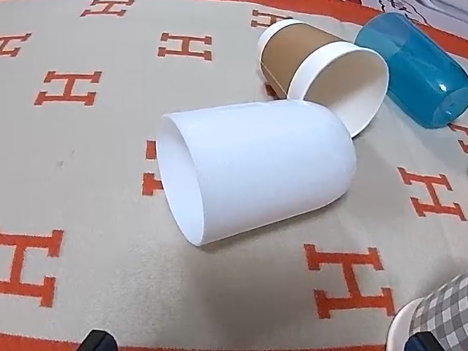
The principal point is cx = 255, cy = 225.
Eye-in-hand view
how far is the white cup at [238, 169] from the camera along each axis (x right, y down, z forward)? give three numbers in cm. (-0.7, -2.7, 16.6)
